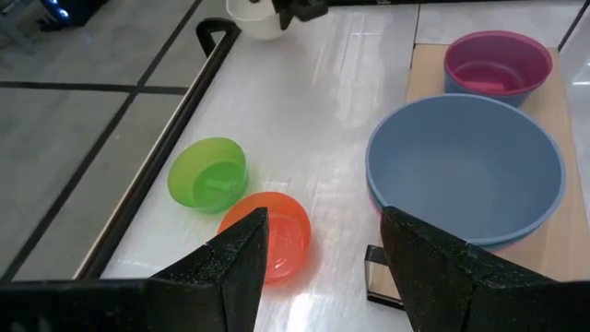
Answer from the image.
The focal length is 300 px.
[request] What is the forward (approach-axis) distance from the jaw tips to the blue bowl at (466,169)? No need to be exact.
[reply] 6 in
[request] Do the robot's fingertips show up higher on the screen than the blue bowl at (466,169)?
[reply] no
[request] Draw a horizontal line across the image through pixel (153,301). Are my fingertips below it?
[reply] no
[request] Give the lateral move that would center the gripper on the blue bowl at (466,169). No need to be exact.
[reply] right 6 in
